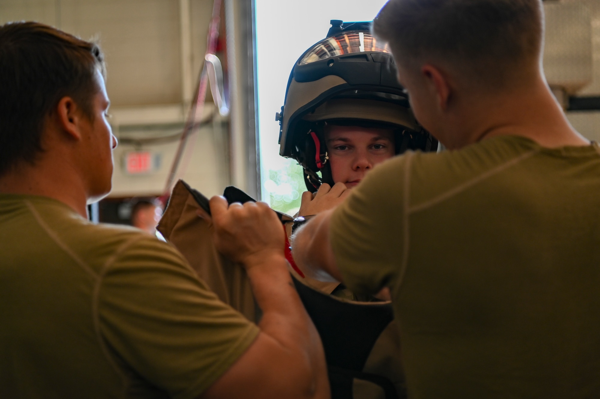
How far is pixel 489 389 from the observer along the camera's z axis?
2.73ft

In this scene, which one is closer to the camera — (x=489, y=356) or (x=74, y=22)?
(x=489, y=356)

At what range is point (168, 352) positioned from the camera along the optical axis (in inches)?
34.4

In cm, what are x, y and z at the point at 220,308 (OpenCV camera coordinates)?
(-14, 20, 93)

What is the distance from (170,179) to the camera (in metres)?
5.49

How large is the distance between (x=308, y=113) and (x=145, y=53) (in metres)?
4.50

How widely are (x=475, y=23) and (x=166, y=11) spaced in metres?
5.48

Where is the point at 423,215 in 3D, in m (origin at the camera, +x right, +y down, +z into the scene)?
(0.20, 0.02, 0.82)

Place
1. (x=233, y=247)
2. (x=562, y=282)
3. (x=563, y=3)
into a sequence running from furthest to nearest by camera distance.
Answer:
(x=563, y=3) → (x=233, y=247) → (x=562, y=282)

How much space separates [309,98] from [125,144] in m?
4.42

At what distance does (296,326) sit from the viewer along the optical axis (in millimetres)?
1003

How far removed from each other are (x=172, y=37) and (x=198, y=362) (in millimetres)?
5458

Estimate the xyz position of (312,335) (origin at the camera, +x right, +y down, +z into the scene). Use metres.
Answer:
(0.02, 0.27, 1.03)

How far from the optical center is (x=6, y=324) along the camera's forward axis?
90 cm

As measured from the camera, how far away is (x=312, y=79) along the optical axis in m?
1.86

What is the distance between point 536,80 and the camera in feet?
2.97

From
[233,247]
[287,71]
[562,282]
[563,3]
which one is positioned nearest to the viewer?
[562,282]

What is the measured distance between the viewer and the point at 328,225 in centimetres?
95

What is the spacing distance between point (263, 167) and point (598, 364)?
15.6 ft

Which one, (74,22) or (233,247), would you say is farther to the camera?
(74,22)

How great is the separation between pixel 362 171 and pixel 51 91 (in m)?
1.11

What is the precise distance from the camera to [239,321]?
92 cm

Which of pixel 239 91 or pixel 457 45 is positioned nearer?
pixel 457 45
